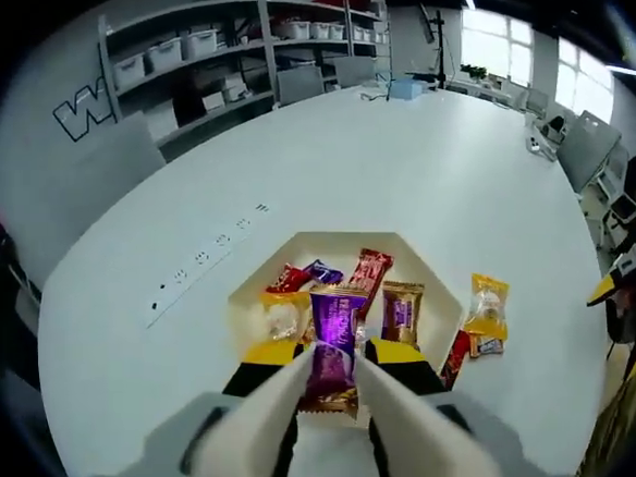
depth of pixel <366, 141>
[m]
0.511 meters.

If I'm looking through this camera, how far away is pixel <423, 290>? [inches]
8.0 inches.

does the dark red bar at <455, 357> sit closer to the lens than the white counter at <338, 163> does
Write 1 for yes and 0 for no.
1

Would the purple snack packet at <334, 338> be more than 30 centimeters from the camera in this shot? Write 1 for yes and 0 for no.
0

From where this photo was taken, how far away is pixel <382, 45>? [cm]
290.7 centimeters.

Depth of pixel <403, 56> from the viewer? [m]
2.958 meters.

